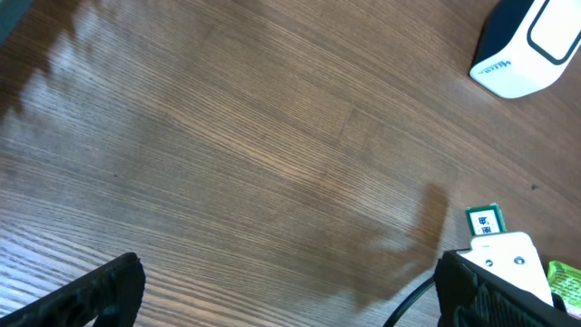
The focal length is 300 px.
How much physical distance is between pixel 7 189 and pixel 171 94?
0.14 m

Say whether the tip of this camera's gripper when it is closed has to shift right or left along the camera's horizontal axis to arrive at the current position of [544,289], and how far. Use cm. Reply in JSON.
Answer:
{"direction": "right", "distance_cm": 19.0}

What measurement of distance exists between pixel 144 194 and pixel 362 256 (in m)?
0.23

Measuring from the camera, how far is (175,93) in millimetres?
264

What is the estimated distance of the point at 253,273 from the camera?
0.28 metres

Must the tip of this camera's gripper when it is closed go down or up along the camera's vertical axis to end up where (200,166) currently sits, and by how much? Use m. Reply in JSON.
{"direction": "up", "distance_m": 0.032}

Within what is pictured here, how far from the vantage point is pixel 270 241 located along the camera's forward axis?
0.29 metres

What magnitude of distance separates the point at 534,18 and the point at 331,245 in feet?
1.10

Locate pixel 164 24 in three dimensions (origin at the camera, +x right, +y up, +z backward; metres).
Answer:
(-0.114, 0.126, -0.263)

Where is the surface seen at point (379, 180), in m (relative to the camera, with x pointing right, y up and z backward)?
(0.098, -0.018, -0.332)

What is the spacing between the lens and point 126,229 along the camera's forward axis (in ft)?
0.81

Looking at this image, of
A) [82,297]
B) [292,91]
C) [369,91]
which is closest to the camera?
[82,297]

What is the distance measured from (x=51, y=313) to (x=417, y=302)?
1.212ft

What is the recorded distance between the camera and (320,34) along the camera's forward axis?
12.37 inches

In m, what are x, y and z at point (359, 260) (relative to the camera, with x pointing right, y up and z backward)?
(0.073, -0.104, -0.320)

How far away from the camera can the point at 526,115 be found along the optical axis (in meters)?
0.42

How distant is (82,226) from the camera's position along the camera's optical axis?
237mm

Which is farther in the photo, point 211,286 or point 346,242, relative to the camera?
point 346,242

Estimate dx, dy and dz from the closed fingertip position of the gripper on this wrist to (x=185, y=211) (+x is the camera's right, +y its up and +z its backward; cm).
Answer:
(-9.4, -0.8, -16.8)

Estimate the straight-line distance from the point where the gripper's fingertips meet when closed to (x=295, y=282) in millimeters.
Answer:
217

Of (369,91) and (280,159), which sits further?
(369,91)

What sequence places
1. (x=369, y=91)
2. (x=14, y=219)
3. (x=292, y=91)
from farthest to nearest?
1. (x=369, y=91)
2. (x=292, y=91)
3. (x=14, y=219)

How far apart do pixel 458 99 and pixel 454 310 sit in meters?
0.36

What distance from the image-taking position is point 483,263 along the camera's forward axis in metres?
0.23

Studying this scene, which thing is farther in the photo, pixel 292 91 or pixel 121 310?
pixel 292 91

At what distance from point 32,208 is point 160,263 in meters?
0.11

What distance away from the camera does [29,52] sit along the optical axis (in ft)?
0.75
